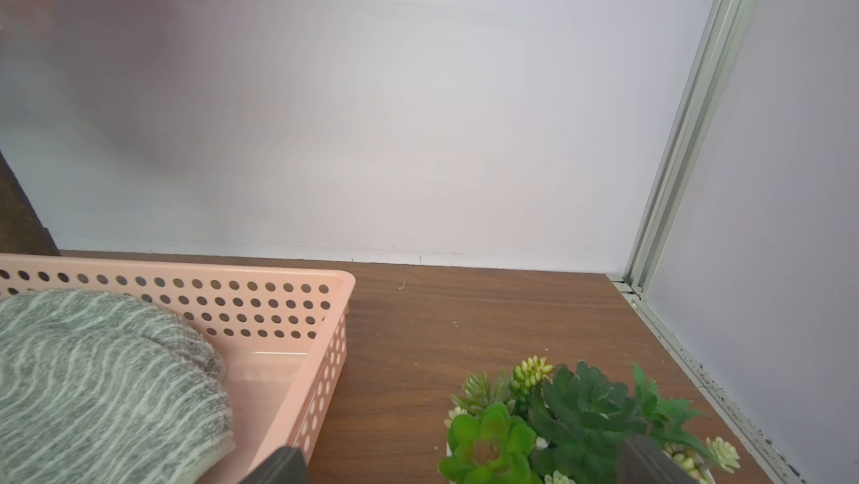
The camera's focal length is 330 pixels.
If this photo were flipped left to right, would the white succulent planter at (x=549, y=450) appear to the right or left of the dishcloth at (x=88, y=399)?
left

On a round trip from its current spot to the white succulent planter at (x=549, y=450) and back, does the gripper's return leg head left in the camera view?
yes

